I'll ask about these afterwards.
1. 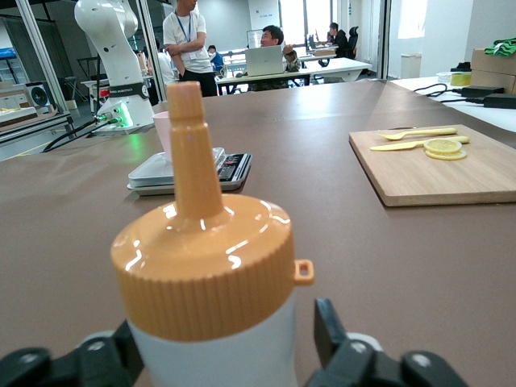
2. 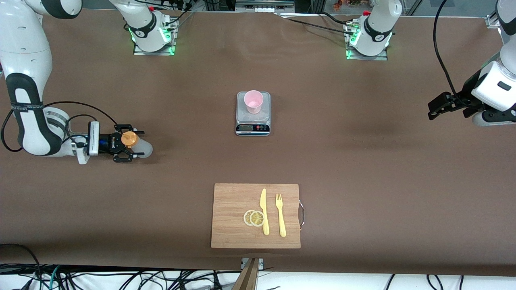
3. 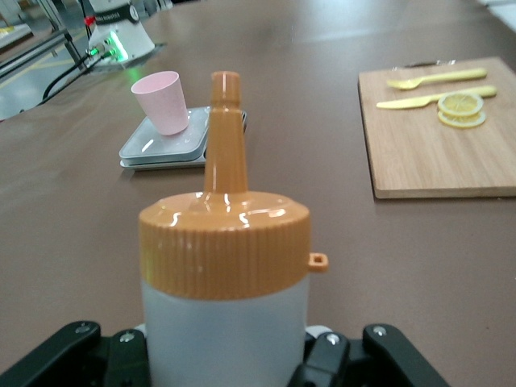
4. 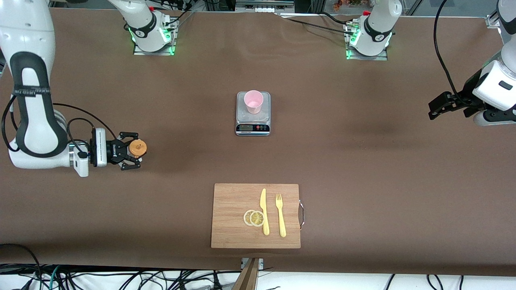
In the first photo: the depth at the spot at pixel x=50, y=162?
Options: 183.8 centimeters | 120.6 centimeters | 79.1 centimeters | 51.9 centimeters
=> 79.1 centimeters
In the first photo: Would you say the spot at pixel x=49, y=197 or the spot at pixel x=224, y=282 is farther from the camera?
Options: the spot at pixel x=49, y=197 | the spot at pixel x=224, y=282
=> the spot at pixel x=49, y=197
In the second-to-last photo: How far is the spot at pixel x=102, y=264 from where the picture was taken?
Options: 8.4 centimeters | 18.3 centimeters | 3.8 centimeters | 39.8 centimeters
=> 39.8 centimeters
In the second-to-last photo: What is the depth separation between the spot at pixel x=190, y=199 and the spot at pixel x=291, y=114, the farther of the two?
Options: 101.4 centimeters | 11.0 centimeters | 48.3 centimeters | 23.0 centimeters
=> 48.3 centimeters
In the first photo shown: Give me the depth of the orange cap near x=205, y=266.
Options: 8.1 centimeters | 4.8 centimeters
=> 8.1 centimeters
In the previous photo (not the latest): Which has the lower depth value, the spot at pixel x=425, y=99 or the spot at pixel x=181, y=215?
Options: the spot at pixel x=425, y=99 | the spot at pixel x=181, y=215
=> the spot at pixel x=181, y=215
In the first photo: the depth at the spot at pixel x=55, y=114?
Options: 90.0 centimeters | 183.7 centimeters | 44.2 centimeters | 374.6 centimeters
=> 183.7 centimeters
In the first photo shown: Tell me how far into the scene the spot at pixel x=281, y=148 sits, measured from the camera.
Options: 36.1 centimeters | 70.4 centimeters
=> 70.4 centimeters
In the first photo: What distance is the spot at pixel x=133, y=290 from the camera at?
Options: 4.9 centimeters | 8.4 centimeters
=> 8.4 centimeters
